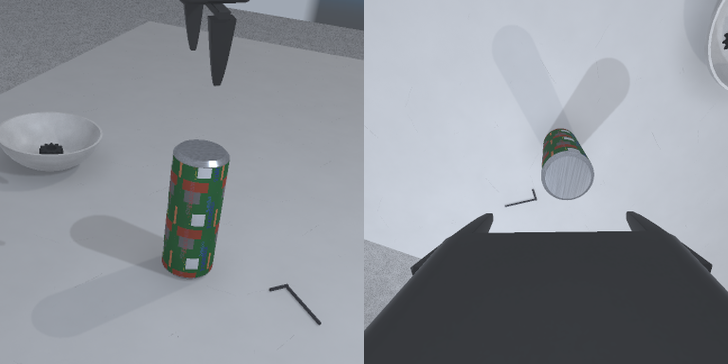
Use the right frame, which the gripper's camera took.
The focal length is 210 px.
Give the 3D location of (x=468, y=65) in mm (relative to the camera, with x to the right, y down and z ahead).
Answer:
(-102, -155, 282)

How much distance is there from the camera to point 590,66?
0.28m

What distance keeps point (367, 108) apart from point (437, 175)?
0.13 meters

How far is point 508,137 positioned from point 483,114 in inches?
1.83

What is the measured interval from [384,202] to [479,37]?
30.6cm

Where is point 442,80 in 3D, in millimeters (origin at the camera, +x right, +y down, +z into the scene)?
(-140, -139, 290)

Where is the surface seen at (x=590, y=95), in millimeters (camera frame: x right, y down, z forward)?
(64, -124, 294)

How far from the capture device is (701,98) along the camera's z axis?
29.3 cm

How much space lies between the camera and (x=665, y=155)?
329 mm

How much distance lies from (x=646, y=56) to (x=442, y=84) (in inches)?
10.98

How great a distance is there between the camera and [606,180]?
34.8cm

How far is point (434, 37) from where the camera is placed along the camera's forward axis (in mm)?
270

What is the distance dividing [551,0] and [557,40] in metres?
0.04

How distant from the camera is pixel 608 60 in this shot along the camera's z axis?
0.28 meters

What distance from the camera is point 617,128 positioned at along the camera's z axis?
1.025 feet

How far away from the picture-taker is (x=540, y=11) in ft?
0.84

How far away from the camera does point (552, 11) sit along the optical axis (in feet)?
0.84
